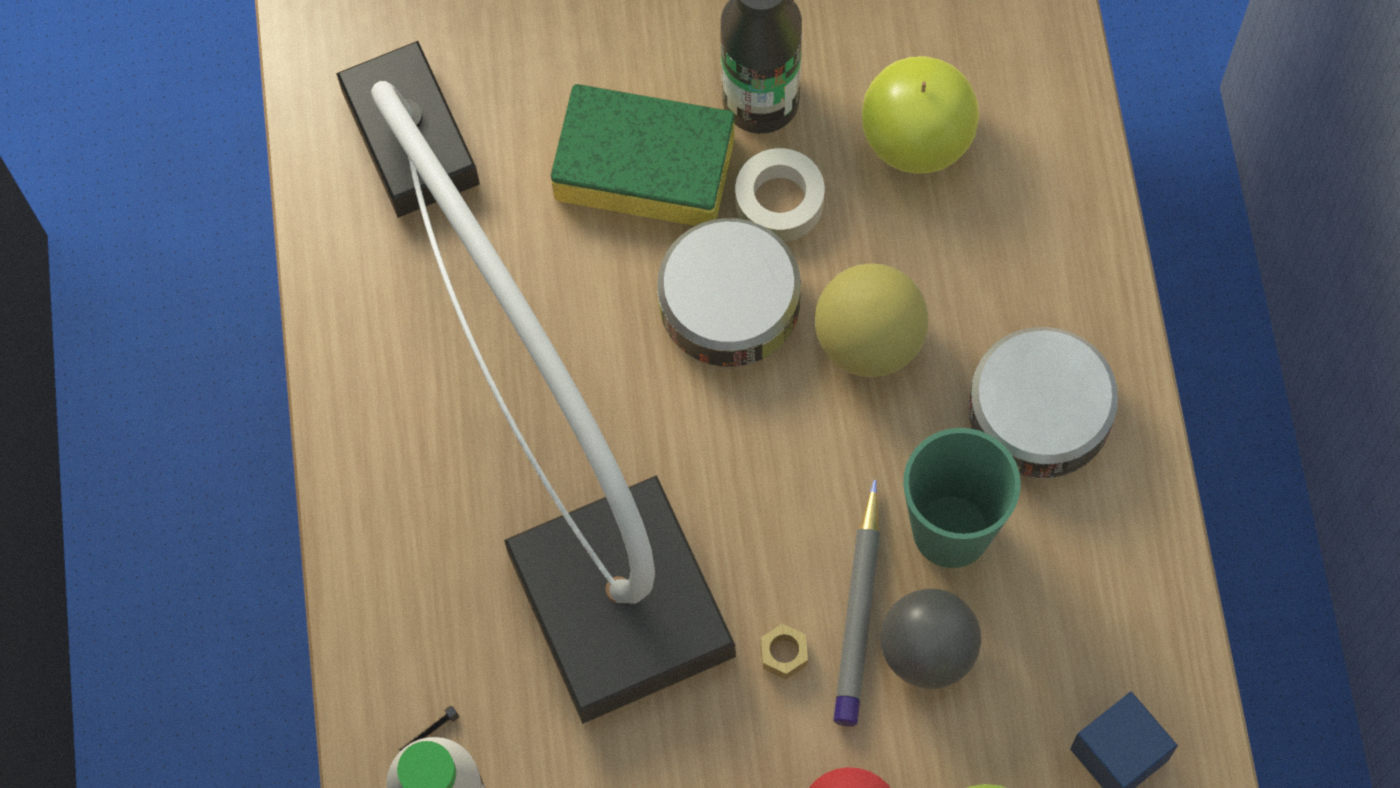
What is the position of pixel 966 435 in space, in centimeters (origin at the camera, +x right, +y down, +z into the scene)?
(14.9, 2.3, 155.8)

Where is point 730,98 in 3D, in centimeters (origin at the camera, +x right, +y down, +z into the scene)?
(1.9, -17.9, 169.3)

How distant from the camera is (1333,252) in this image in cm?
211.4

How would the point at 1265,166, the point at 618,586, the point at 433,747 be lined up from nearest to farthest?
1. the point at 433,747
2. the point at 618,586
3. the point at 1265,166

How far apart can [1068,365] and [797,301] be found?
16.3 centimetres

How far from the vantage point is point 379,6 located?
175.4 centimetres

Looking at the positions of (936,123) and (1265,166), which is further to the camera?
(1265,166)

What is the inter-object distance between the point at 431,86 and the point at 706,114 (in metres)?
0.169

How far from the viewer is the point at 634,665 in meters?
1.571

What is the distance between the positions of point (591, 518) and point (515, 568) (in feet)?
0.172

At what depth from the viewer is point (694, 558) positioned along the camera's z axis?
5.227 ft

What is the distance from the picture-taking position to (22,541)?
7.033 feet

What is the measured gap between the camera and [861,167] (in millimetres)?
1709

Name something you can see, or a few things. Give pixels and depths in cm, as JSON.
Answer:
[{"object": "block", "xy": [1123, 745], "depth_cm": 154.0}]

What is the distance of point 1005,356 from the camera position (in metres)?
1.627

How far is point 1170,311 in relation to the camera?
2.349 m

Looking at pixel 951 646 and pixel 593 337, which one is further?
pixel 593 337

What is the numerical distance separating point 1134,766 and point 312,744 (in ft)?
2.923
